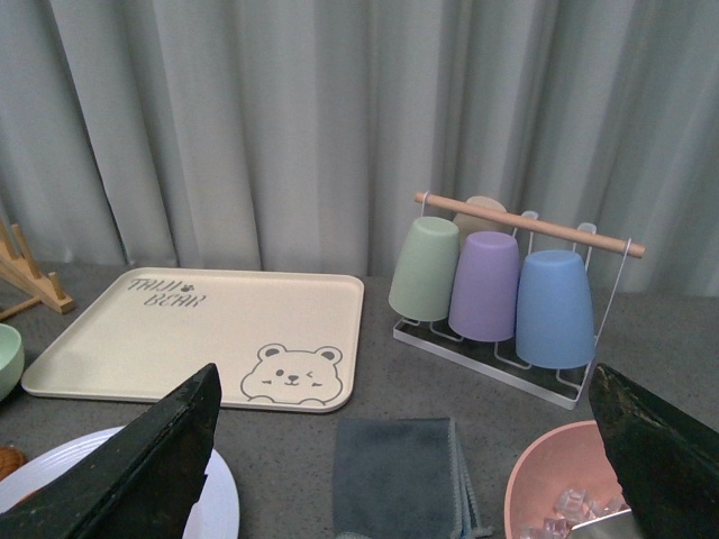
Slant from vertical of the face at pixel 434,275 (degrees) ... 8
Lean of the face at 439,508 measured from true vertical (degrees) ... 87
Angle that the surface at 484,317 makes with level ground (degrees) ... 78
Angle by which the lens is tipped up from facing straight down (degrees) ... 61
